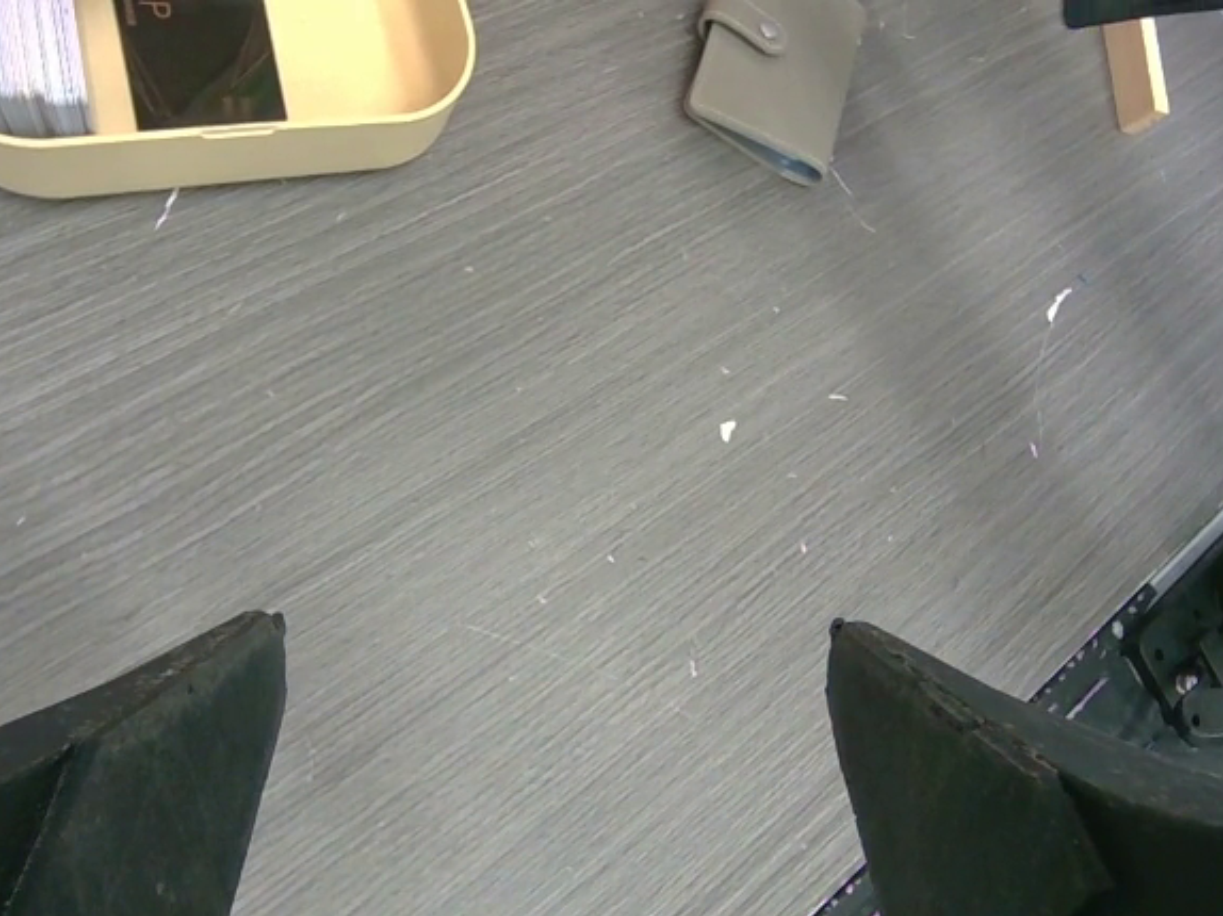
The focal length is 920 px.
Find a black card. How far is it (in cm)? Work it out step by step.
Position in the image: (201, 64)
Endpoints: (127, 65), (273, 55)
Size in the image = √((273 − 127)² + (65 − 55)²) = 146 px
True size ≈ 5.1 cm
Depth = focal length × true size ÷ size in the image = 920 × 5.1 ÷ 146 = 32.1 cm
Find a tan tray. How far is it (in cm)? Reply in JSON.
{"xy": [378, 54], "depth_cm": 36.1}
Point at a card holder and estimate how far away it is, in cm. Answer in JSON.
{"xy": [778, 52], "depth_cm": 43.1}
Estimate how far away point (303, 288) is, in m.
0.35
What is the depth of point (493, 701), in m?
0.35
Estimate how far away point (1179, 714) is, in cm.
47.1
